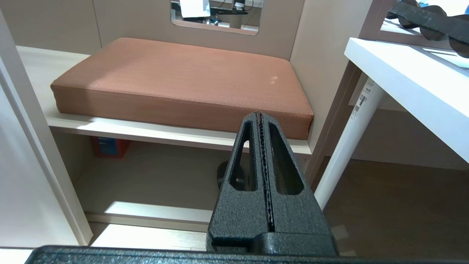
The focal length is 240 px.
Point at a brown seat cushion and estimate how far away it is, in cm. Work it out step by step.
Position in the image: (176, 76)
Edge pixels: (67, 71), (309, 104)
Apparent size = sqrt((309 - 67)**2 + (104 - 71)**2) = 244 px
Physical size ~ 65.5 cm
Depth = focal length * physical size / apparent size = 240 * 65.5 / 244 = 64.4 cm
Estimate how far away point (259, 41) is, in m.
0.92
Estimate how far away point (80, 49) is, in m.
0.93
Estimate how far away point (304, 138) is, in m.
0.66
